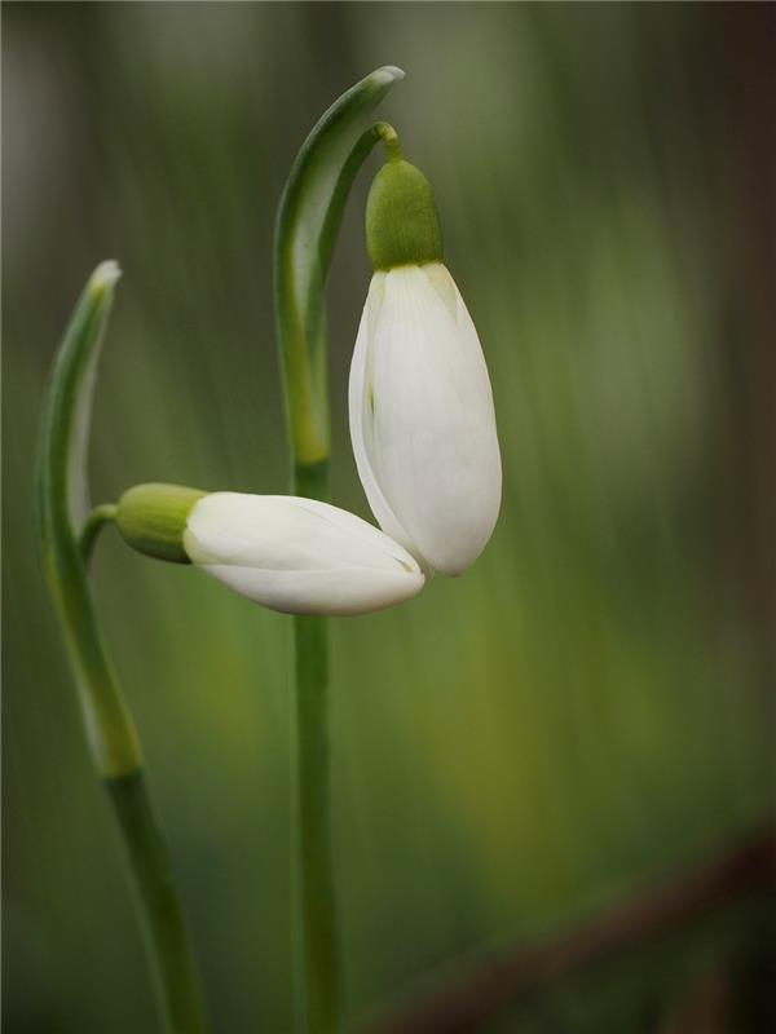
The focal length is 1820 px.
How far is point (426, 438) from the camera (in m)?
0.111
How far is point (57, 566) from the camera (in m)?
0.127
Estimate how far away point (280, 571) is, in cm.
11.1
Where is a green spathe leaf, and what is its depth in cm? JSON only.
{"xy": [71, 522], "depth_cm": 12.7}
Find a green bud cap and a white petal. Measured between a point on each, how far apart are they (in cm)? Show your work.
Green bud cap: at (401, 219), depth ≈ 11.3 cm
White petal: at (426, 419), depth ≈ 11.1 cm
Difference in the image plane ≈ 1.3 cm
Depth difference = 11.3 − 11.1 = 0.2 cm
Total distance = √(difference in the image plane² + depth difference²) = √(1.3² + 0.2²) = 1.3 cm
